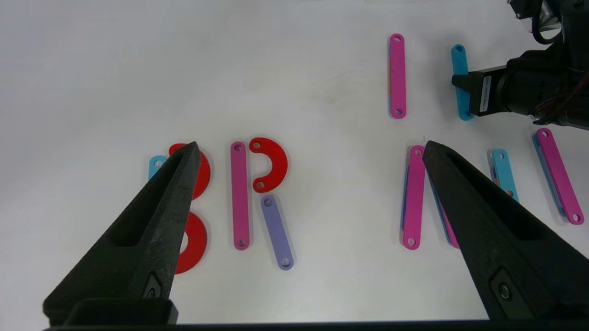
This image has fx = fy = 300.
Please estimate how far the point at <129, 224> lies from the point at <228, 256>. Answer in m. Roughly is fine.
0.27 metres

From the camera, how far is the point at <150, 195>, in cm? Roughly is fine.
9 centimetres

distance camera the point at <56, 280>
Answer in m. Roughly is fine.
0.32 metres

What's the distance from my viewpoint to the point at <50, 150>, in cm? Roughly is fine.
35 centimetres

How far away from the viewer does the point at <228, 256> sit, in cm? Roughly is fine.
34 centimetres

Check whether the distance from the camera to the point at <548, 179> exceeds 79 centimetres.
no

